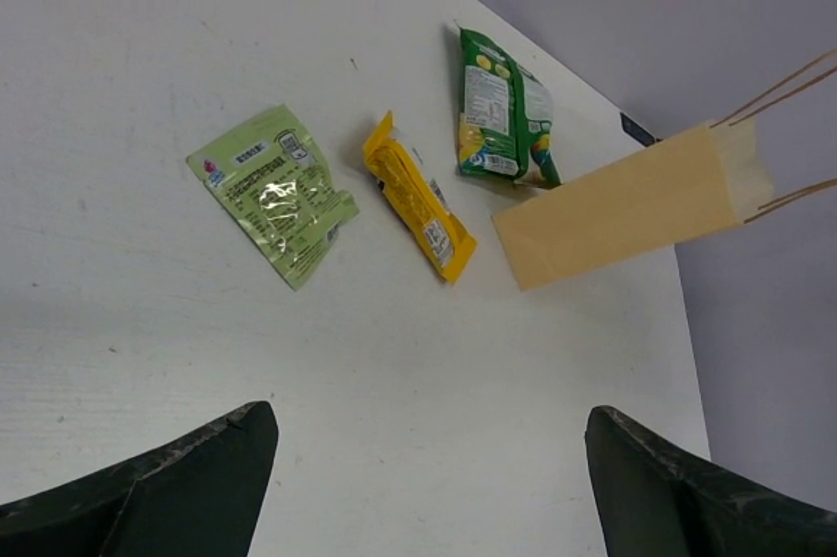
Point to the paper bag, then give the depth in cm.
=> [633, 203], 46.8 cm
distance from camera to the green pouch near [501, 109]? Answer in a sentence.
=> It's 55.8 cm away.
